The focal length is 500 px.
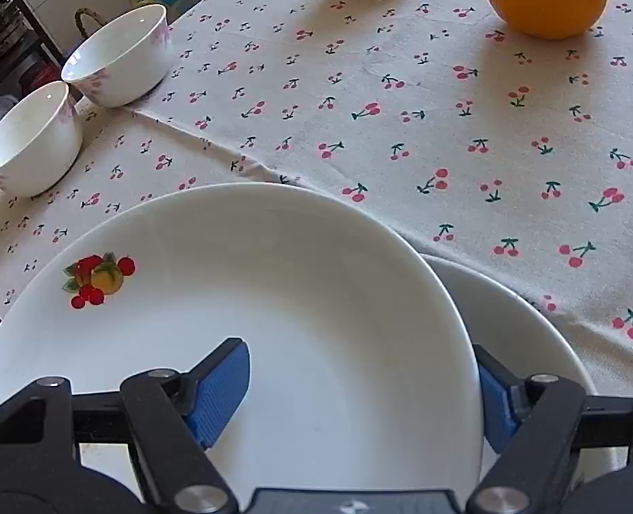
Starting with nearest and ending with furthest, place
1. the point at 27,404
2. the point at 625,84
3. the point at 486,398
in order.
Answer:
the point at 27,404 → the point at 486,398 → the point at 625,84

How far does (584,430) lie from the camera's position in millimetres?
81

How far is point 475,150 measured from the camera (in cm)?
25.3

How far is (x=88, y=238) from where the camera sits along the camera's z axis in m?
0.175

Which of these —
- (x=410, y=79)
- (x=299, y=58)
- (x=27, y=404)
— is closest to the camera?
(x=27, y=404)

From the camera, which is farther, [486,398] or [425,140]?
[425,140]

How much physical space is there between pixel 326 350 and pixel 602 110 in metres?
0.202

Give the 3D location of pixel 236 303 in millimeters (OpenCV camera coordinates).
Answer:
(-28, 16, 173)

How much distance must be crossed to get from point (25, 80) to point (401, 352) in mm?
1779

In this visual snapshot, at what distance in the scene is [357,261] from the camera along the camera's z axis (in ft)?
0.501

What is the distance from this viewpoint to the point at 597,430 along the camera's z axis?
0.262ft

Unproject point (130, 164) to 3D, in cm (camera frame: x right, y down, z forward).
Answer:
(-14.1, -6.8, 36.2)

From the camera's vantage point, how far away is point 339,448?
0.141 meters

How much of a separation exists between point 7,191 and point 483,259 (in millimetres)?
368

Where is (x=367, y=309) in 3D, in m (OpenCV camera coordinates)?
(0.015, 0.016, 0.149)

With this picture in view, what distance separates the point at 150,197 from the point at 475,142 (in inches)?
8.28

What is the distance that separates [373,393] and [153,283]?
89 mm

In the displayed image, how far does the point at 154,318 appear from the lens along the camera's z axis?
7.02 inches

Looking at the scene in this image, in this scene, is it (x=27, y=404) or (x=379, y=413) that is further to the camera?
(x=379, y=413)

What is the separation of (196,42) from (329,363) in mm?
387

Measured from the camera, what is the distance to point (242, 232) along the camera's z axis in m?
0.173

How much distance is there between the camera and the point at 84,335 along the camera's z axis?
0.174 meters

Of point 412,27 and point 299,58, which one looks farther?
point 299,58
